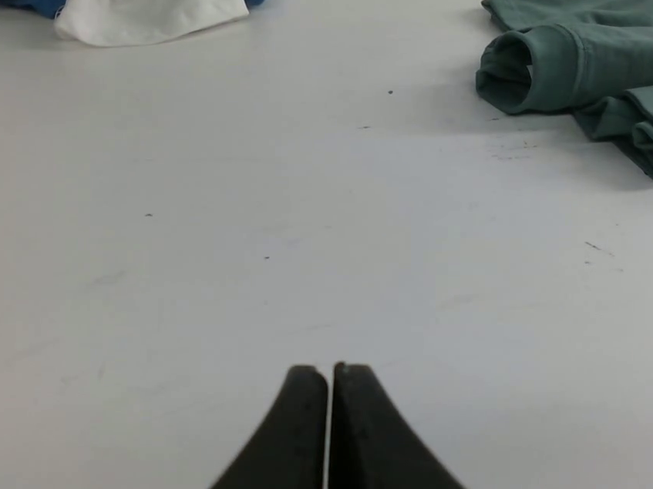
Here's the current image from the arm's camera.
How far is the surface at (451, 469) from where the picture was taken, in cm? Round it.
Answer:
It's about 25 cm away.
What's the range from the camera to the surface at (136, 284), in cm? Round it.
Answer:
I'd estimate 32 cm.
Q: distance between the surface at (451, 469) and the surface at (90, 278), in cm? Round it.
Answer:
Best guess: 18 cm.
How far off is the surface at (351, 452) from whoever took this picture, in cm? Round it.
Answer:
9 cm.
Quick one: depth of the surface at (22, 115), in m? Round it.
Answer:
Close to 0.43 m.
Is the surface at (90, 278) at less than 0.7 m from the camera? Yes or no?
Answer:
Yes.
